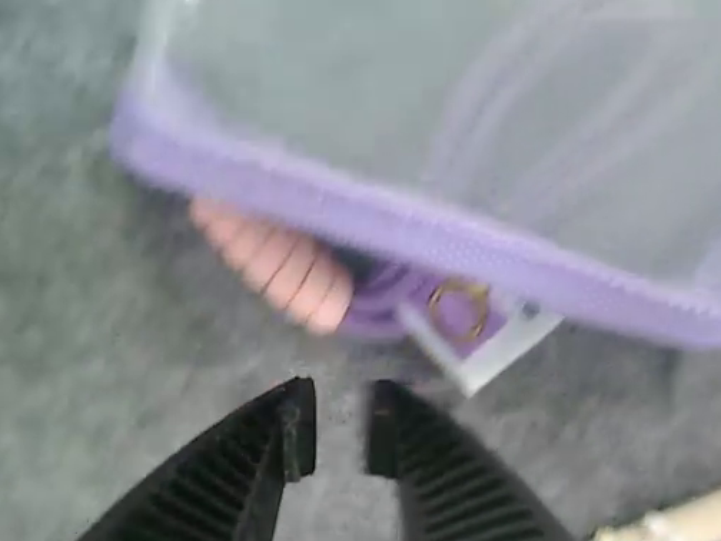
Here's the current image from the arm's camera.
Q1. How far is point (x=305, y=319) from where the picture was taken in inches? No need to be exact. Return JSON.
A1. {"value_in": 6}

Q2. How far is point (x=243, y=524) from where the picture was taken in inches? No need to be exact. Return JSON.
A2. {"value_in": 4}

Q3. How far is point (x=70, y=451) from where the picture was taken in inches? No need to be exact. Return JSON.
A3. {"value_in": 7}

